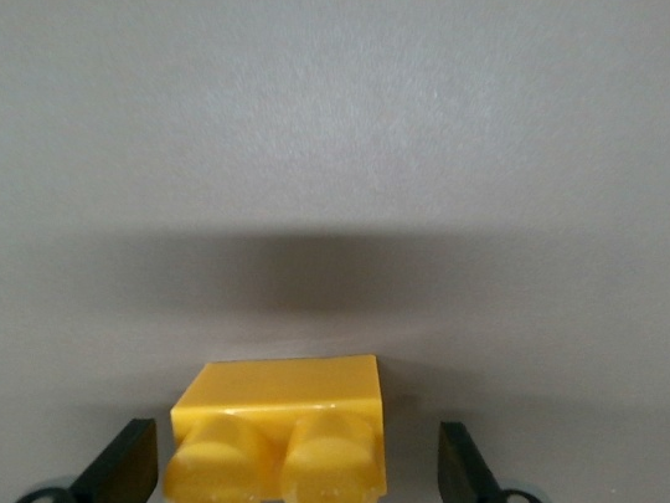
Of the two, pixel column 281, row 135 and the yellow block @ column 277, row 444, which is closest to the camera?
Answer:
the yellow block @ column 277, row 444
